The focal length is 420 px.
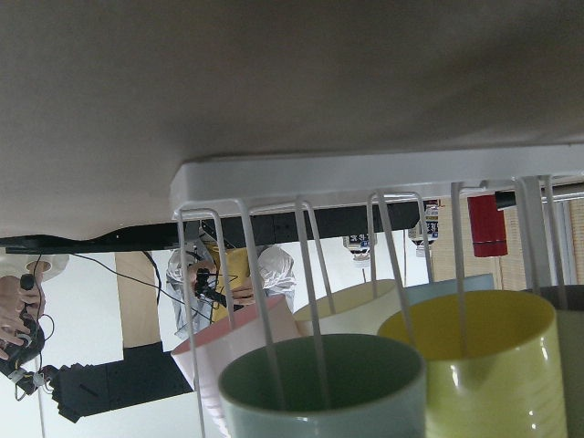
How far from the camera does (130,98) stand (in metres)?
0.08

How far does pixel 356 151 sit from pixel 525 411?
0.383 ft

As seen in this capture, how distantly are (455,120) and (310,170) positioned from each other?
0.06 metres

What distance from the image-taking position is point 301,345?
19.0cm

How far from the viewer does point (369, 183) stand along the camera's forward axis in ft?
0.55

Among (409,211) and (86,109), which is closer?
(86,109)

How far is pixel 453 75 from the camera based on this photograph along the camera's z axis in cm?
8.6

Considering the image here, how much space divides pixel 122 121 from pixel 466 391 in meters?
0.15

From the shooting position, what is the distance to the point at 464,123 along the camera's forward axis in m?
0.13

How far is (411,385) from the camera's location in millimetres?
129

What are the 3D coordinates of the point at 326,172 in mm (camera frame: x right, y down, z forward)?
(13, -19, 163)

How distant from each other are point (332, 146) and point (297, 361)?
0.10m

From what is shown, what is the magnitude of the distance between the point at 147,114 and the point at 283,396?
13.3 cm

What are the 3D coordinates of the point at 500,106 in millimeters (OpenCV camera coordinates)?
(56, -31, 115)

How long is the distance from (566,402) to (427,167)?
11.9cm

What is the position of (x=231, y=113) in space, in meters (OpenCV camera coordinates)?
(-0.014, -0.024, 0.096)

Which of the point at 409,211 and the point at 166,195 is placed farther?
the point at 409,211

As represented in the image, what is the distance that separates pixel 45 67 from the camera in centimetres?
6.3

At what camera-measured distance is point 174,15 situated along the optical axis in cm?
5.3

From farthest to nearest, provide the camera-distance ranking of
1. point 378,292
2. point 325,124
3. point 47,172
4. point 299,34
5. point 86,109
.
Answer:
point 378,292, point 47,172, point 325,124, point 86,109, point 299,34

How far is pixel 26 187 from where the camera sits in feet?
0.56

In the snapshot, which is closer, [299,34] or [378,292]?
[299,34]

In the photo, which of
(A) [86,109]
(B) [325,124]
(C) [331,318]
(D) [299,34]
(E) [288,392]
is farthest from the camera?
(C) [331,318]
